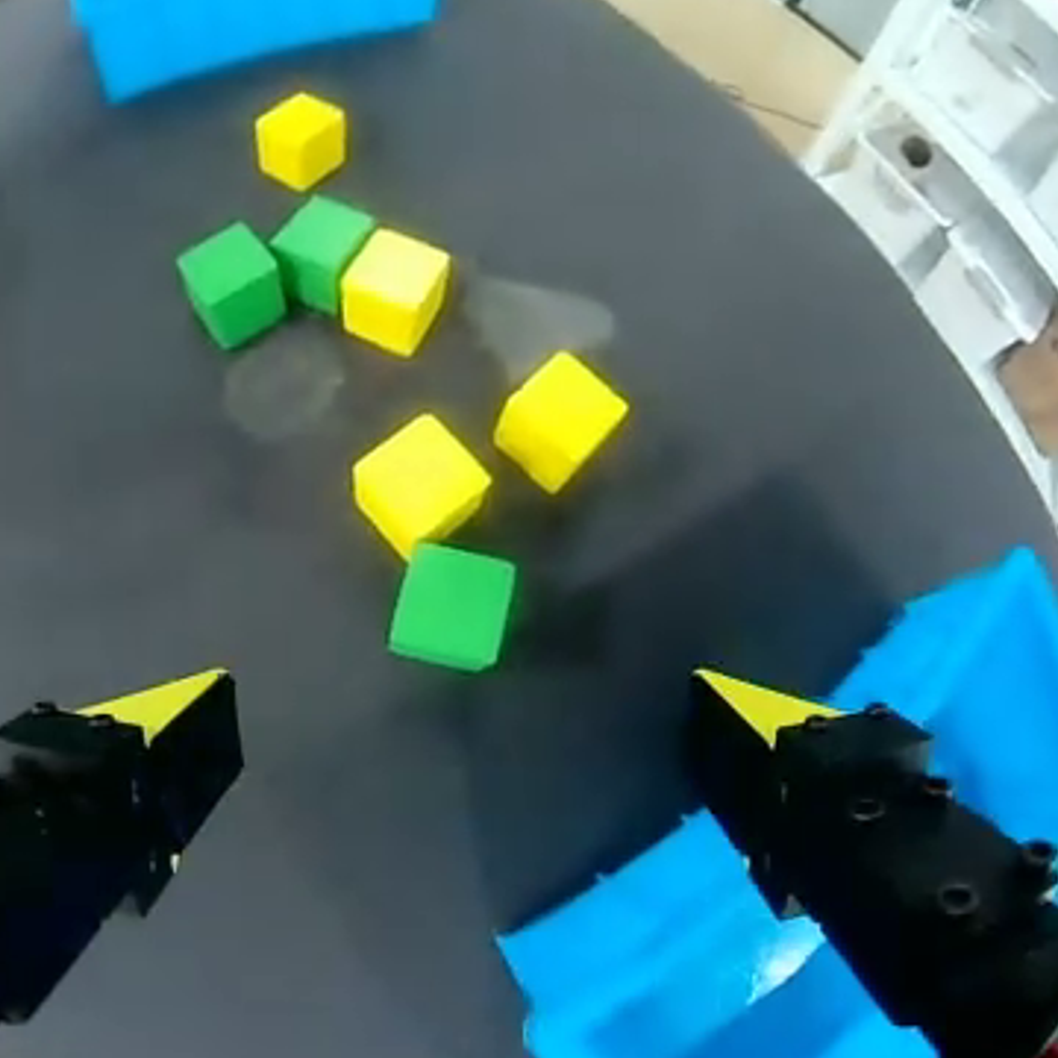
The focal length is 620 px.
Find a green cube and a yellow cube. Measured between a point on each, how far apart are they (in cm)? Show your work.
Green cube: at (454, 595), depth ≈ 16.7 cm
Yellow cube: at (421, 483), depth ≈ 17.9 cm
Offset in the image plane ≈ 3.2 cm
Depth offset = 17.9 − 16.7 = 1.2 cm
Distance = √(offset in the image plane² + depth offset²) = √(3.2² + 1.2²) = 3.4 cm
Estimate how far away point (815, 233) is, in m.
0.303
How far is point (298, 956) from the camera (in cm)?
14.2
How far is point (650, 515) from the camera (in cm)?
21.9
